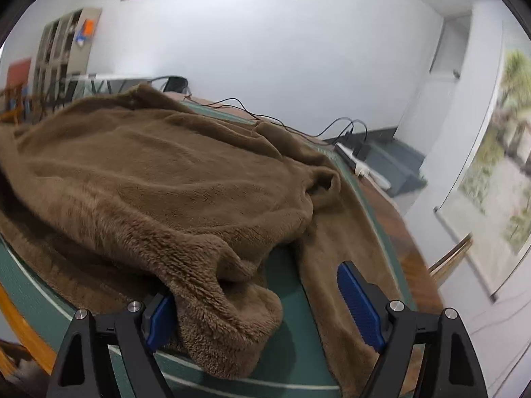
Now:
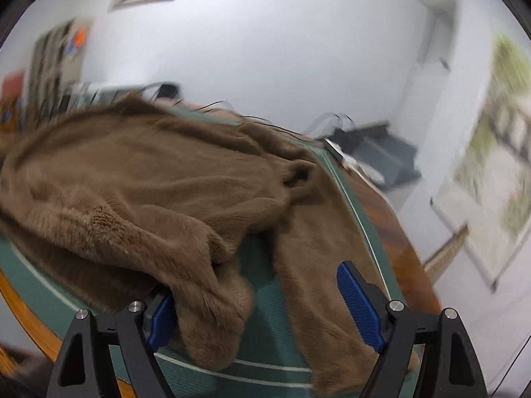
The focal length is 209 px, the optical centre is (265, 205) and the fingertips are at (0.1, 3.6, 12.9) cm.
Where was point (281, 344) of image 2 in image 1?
[309, 363]
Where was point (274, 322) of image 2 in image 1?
[303, 342]
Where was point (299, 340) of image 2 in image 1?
[330, 359]
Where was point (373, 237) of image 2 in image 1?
[389, 248]
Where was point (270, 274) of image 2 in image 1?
[300, 291]
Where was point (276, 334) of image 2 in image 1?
[304, 354]
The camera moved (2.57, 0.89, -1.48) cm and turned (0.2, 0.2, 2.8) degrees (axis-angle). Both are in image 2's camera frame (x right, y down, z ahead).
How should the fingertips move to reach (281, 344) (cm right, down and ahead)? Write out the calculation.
Same point in image 1: (309, 363)
Lens distortion: too large to triangulate
Depth by eye ≈ 13.8 cm
Right of the camera ≈ 1.2 cm
Down from the camera ≈ 11.0 cm
Offset = (right, down, depth) − fingertips = (1.2, 11.0, 13.8) − (0.1, 3.6, 12.9) = (1.1, 7.4, 0.9) cm
Between the fingers? no
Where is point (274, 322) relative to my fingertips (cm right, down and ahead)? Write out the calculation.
Same point in image 1: (303, 342)
Lens distortion: too large to triangulate
Depth by eye ≈ 15.4 cm
Right of the camera ≈ 0.7 cm
Down from the camera ≈ 9.8 cm
Offset = (right, down, depth) − fingertips = (0.7, 9.8, 15.4) − (0.1, 3.6, 12.9) = (0.6, 6.2, 2.5) cm
Between the fingers? no
